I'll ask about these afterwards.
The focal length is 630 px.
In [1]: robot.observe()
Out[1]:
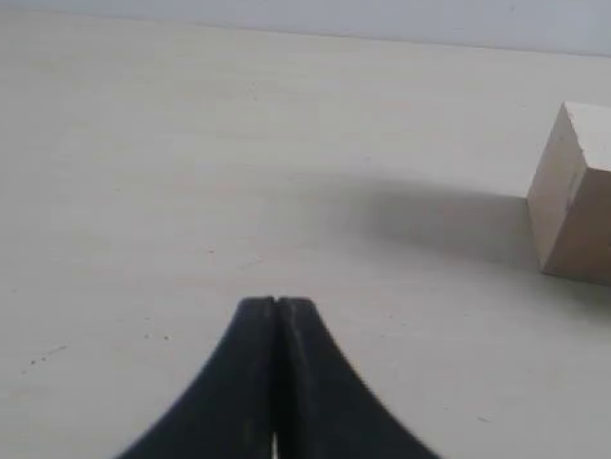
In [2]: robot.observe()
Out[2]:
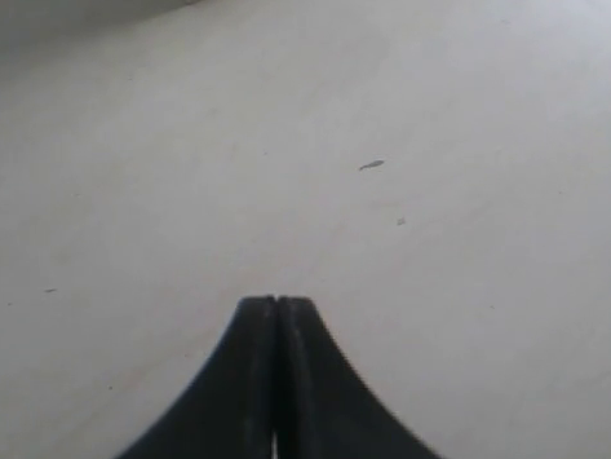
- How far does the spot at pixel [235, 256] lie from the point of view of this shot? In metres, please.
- ~0.305 meters
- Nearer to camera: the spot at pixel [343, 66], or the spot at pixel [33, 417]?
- the spot at pixel [33, 417]
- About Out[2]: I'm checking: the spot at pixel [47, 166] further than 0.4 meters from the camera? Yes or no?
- no
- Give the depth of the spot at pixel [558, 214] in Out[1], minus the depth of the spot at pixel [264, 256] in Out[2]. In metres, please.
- 0.079 meters
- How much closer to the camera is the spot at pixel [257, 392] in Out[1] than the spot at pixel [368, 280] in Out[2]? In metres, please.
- 0.235 meters
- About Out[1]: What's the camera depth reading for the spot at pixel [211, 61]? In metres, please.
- ~0.577 meters
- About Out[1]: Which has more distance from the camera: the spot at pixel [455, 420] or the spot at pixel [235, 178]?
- the spot at pixel [235, 178]
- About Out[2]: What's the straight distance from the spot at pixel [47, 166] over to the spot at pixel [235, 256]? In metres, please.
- ~0.097 meters
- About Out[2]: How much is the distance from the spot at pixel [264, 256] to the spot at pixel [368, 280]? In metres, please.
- ~0.054 meters
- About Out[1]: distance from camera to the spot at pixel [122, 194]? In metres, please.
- ~0.419 meters
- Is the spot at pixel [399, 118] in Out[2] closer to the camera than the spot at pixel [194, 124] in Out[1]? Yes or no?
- yes
